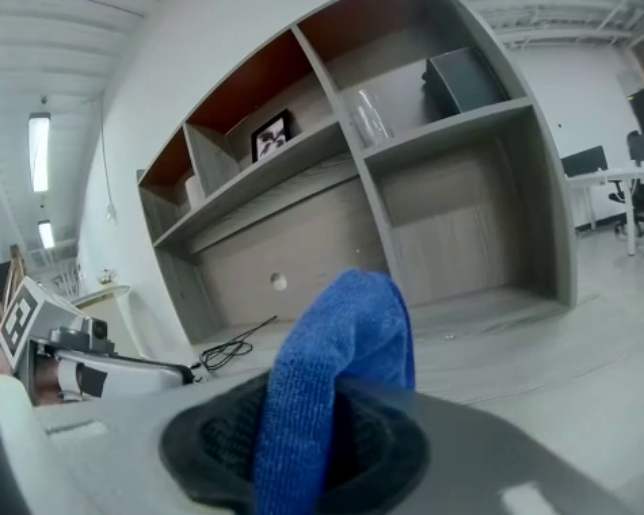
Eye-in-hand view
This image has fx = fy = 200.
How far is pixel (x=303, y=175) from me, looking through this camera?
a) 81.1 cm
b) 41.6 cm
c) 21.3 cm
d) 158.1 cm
b
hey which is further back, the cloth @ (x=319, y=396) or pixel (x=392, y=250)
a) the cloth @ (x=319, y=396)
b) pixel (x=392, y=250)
b
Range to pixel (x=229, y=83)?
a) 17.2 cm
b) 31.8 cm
b
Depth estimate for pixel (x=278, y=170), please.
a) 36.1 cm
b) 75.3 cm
a
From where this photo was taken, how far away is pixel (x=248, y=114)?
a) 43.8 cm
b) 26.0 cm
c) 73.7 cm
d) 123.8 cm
a
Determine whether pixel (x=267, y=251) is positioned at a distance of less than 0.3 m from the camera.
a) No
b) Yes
a
